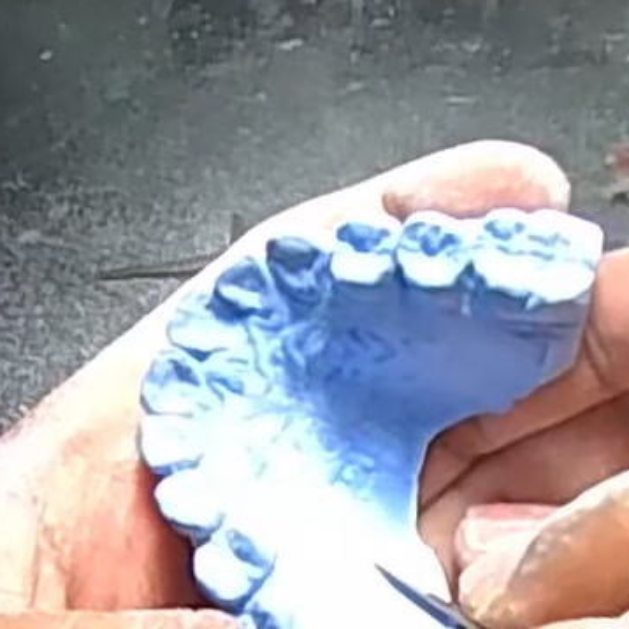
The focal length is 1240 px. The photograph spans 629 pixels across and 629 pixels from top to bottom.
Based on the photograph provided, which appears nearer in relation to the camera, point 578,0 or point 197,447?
point 197,447

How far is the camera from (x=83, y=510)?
153 mm

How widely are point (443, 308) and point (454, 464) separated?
0.028 m

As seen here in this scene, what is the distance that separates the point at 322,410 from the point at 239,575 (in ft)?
0.081

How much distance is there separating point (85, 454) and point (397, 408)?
0.040 m

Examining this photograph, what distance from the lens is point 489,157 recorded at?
15.0 centimetres

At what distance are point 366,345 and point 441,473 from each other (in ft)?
0.073

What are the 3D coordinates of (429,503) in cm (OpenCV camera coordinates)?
(1.5, 2.5, 16.3)

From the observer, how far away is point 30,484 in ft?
0.493

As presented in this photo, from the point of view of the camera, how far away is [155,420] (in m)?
0.152

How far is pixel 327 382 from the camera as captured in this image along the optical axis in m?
0.157

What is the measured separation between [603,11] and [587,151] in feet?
0.268

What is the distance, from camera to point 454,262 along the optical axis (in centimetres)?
14.1

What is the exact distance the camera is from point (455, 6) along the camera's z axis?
1.477 feet

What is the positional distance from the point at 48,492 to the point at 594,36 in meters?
0.329

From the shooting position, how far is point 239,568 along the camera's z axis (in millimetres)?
146

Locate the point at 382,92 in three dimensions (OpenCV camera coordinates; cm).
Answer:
(2.3, -7.4, 41.7)

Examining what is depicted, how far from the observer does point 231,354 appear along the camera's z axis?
0.508 feet

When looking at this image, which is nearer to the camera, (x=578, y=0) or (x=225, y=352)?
(x=225, y=352)

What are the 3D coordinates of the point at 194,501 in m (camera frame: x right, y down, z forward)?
(-0.015, 0.022, 0.149)
